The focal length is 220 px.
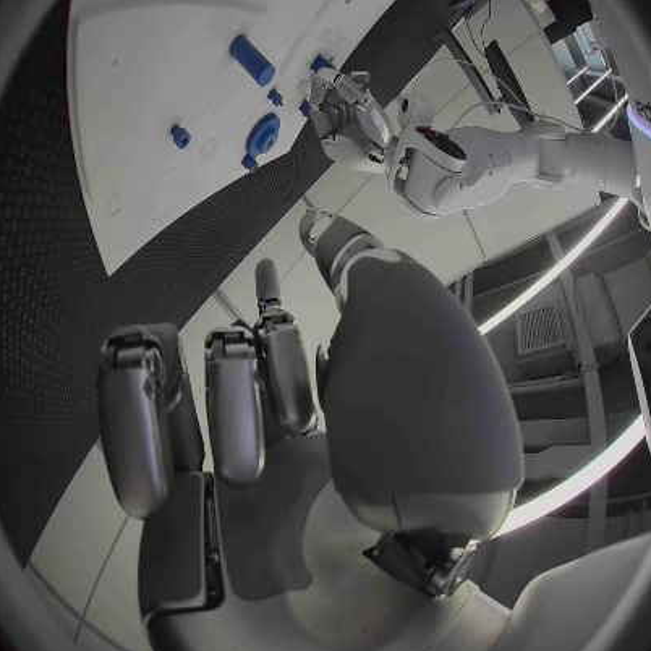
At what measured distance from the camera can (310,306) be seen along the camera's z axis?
1.344m

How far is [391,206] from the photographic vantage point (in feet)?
4.325

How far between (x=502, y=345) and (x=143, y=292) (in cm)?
318.9

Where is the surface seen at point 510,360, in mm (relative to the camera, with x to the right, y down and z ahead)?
(2237, 374, 2072)

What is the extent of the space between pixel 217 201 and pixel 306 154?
13.92 inches

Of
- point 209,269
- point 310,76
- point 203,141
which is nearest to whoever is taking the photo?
point 203,141

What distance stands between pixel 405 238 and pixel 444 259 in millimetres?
302

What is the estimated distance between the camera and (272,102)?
0.695 ft

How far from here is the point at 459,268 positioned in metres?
1.339

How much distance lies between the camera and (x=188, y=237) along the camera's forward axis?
328 mm

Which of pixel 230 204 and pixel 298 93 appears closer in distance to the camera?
pixel 298 93

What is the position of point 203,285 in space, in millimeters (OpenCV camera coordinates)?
(-388, -97, 624)

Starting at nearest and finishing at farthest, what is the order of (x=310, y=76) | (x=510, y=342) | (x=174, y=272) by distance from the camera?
(x=310, y=76) < (x=174, y=272) < (x=510, y=342)

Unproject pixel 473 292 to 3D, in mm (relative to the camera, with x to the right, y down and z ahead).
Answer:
(1945, -324, 2464)

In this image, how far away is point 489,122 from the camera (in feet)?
2.726

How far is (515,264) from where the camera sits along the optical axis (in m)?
2.185

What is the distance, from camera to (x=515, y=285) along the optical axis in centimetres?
215.6

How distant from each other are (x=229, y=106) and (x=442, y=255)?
1.495m

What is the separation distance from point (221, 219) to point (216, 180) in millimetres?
151

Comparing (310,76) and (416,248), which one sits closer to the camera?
(310,76)

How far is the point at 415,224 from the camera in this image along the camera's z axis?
1308mm

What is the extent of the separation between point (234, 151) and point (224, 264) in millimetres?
490

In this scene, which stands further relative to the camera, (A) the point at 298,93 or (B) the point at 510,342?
(B) the point at 510,342
